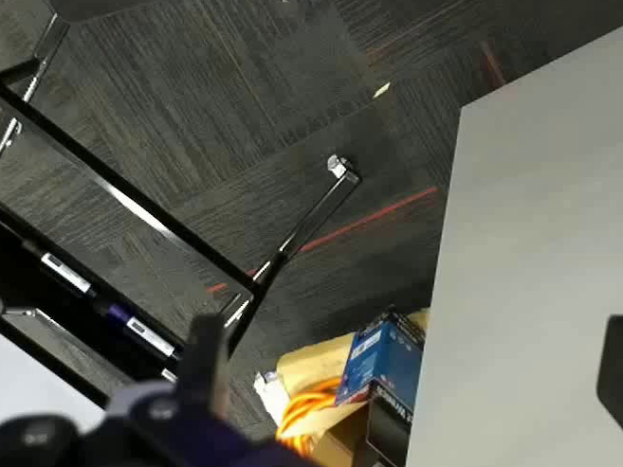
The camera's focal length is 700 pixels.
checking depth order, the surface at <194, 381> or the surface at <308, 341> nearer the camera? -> The surface at <194, 381>.
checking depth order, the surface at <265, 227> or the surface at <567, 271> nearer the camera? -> The surface at <567, 271>.
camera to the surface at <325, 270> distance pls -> 5.2 feet.
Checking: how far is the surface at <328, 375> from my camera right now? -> 4.9 feet.
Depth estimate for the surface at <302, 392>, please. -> 4.8 feet.
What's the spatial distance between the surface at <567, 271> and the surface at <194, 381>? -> 1.8 feet.
